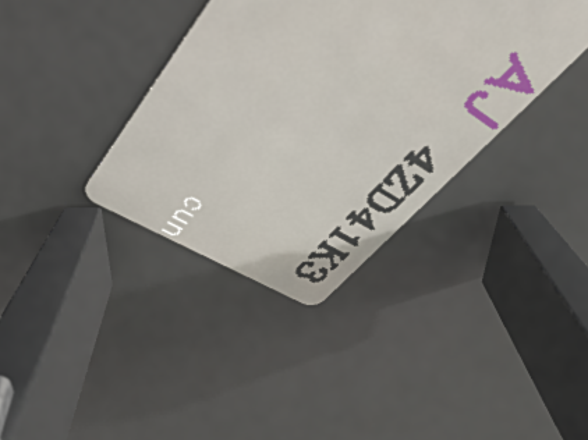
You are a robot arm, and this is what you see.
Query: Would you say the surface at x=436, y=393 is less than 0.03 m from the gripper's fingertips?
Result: No
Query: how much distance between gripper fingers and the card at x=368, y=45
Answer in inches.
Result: 1.6 in from the fingertips.
